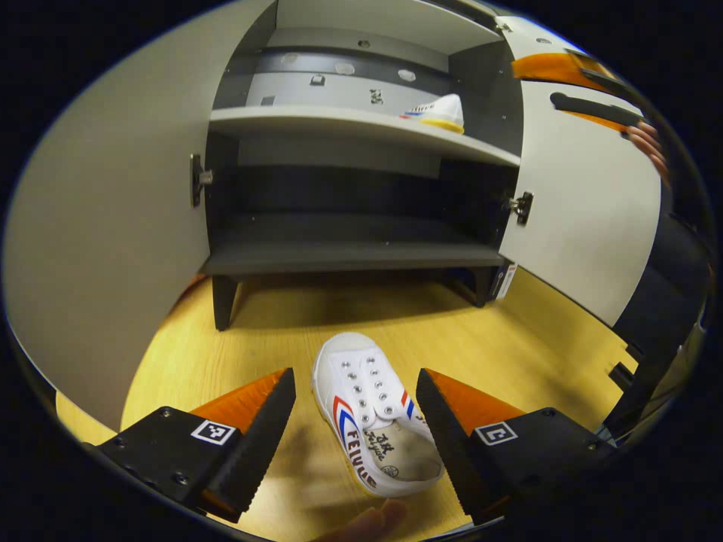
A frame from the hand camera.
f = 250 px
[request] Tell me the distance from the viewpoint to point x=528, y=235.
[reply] Its depth is about 29.7cm.
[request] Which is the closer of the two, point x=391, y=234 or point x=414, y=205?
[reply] That would be point x=391, y=234.
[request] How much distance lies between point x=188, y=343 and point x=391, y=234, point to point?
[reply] approx 35.8cm
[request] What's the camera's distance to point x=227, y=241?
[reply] The depth is 29.2cm.
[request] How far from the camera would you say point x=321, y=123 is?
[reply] I'd say 24.2cm.
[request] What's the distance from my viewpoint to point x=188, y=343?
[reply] Somewhere near 25.5cm.
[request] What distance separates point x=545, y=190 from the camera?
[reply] 25.3cm, roughly.
